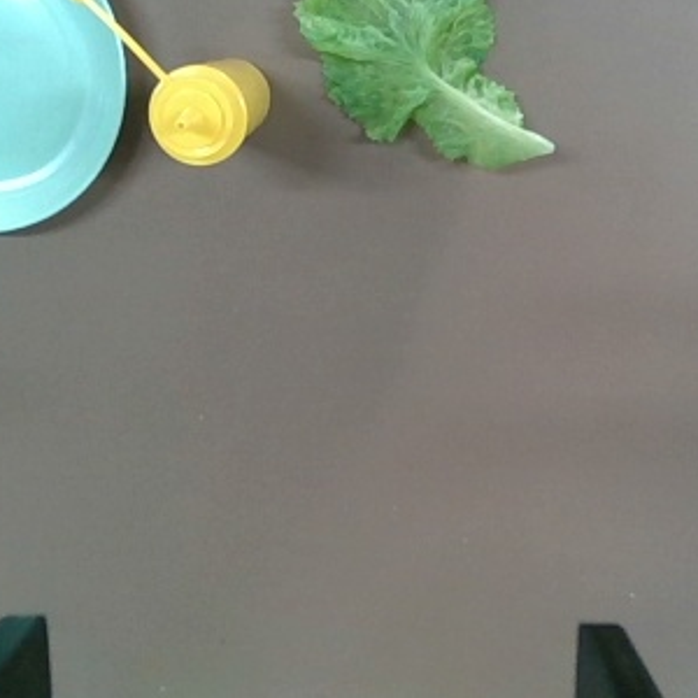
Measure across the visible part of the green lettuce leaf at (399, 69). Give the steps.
Real size ≈ 10.9 cm
Edge pixels: (332, 98), (495, 30)
Size in pixels = √((495 − 332)² + (98 − 30)²) = 177 px
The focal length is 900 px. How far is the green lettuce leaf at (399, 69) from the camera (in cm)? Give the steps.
Depth = focal length × real size / size in pixels = 900 × 10.9 / 177 = 55.4 cm
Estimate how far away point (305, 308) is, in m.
0.609
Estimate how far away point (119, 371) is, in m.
0.620
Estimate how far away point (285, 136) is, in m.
0.577
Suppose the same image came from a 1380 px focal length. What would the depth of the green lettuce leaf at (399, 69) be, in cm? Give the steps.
Depth = focal length × real size / size in pixels = 1380 × 10.9 / 177 = 85.0 cm
